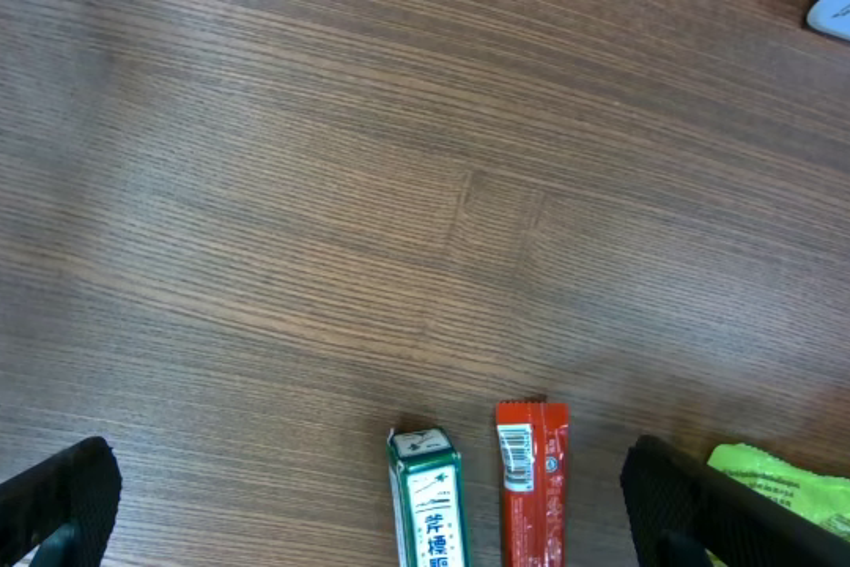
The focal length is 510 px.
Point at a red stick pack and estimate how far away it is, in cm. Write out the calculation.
Position in the image: (532, 422)
Endpoints: (504, 484), (564, 484)
Size in the image = 564 - 504 = 60 px
True size ≈ 3.0 cm
Distance = focal length × true size / size in the image = 510 × 3.0 / 60 = 25.5 cm
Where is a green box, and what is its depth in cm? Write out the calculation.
Position in the image: (427, 481)
Endpoints: (393, 502), (462, 496)
Size in the image = √((462 - 393)² + (502 - 496)²) = 69 px
True size ≈ 3.1 cm
Distance = focal length × true size / size in the image = 510 × 3.1 / 69 = 22.9 cm
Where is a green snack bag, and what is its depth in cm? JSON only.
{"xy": [833, 501], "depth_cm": 26.1}
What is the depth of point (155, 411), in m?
0.235
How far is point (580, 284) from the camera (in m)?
0.250
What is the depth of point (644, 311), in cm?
25.5
